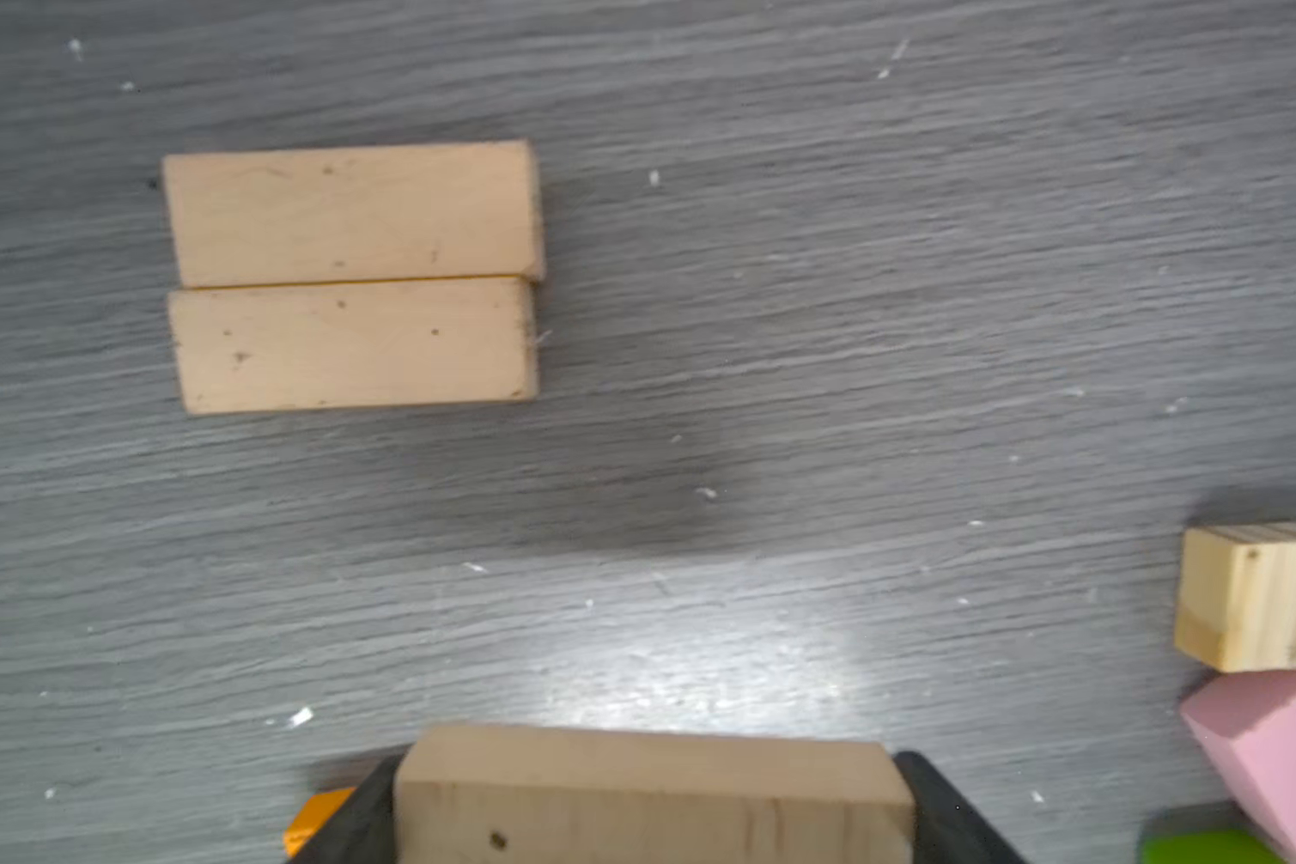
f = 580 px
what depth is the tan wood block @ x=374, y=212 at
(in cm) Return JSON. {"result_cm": 11.9}
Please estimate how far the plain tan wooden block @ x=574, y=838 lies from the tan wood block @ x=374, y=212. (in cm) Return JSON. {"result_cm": 11.4}
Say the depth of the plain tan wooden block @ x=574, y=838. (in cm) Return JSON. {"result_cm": 7.5}
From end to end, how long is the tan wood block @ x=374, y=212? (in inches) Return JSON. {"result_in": 3.0}
